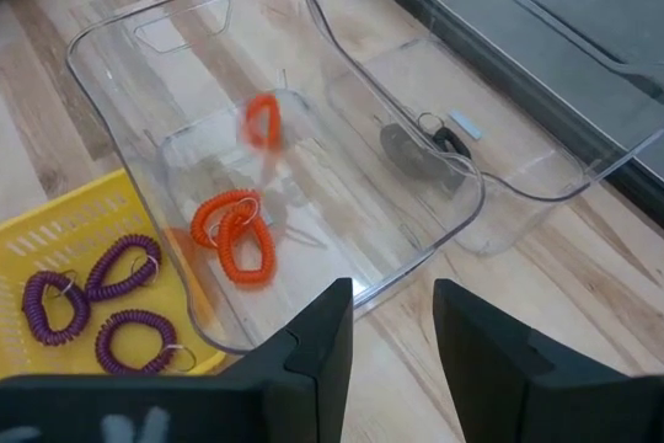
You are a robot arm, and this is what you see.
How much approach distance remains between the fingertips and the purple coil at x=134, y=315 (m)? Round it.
Something like 0.14 m.
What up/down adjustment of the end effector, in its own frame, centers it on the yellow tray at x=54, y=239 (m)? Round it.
The TCP, moving up or down in the gripper frame to center on the yellow tray at x=54, y=239, needs to go 0.05 m down.
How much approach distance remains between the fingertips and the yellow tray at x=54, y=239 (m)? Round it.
Something like 0.16 m.
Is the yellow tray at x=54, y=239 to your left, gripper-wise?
yes
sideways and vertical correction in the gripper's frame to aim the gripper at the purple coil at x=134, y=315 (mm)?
You'd move 164 mm to the left and 99 mm down.
